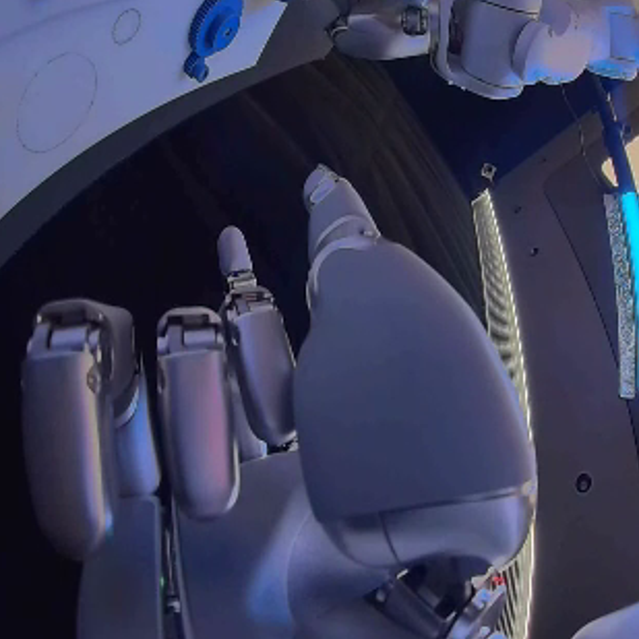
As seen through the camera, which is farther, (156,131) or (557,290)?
(557,290)

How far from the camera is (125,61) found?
0.448 ft

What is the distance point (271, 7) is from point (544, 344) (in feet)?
6.199

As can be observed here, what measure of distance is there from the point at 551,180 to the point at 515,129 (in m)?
0.654

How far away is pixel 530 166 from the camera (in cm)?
217.2

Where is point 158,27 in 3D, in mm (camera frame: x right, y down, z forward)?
(-122, -173, 140)

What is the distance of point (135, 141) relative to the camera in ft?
0.778

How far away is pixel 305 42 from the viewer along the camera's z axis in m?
0.445

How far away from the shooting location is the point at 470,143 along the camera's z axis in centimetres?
239.4

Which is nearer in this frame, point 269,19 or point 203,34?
point 203,34

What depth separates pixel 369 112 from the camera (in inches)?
57.57

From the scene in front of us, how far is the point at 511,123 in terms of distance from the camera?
214.8 centimetres

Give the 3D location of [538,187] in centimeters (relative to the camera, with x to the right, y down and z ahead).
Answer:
(202.0, -91.8, 196.9)

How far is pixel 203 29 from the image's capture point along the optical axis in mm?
173

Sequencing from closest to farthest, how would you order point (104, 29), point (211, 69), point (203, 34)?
point (104, 29) < point (203, 34) < point (211, 69)

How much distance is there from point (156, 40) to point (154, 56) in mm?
14

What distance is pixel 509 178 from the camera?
7.777 feet

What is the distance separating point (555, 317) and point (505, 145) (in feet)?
5.699

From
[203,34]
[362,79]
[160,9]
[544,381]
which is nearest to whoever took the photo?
[160,9]

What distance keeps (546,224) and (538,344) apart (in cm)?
89.6

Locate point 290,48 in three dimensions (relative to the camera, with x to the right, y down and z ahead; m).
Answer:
(-0.052, -0.400, 0.415)

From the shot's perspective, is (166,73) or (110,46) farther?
(166,73)

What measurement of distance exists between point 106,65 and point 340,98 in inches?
53.87
